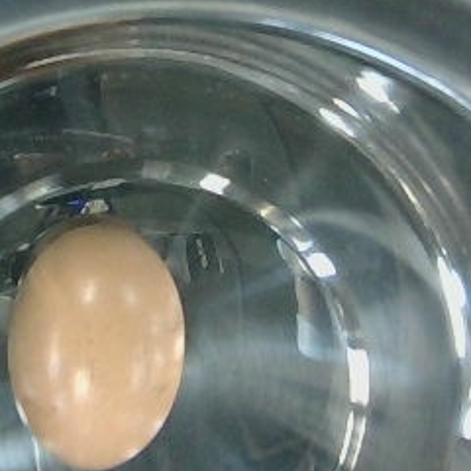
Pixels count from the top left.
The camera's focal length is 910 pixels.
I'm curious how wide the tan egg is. ~4.2 cm
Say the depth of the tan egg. ~20.9 cm
